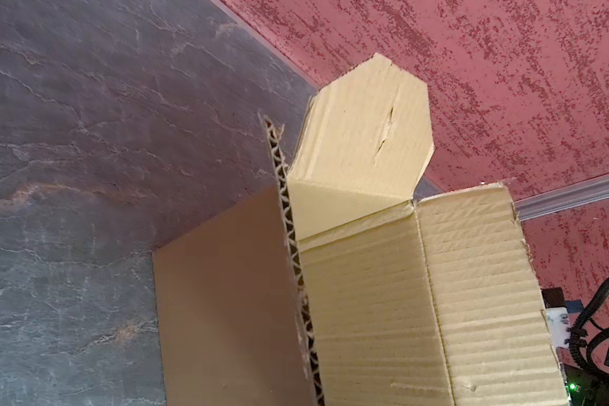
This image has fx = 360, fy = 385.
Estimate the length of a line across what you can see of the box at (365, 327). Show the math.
Physical span ≈ 26.6 cm
Opposite edges: (164, 378), (537, 284)
Span in pixels = √((537 - 164)² + (378 - 284)²) = 385 px
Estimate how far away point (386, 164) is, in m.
0.222
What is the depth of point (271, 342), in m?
0.183
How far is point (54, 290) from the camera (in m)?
0.244
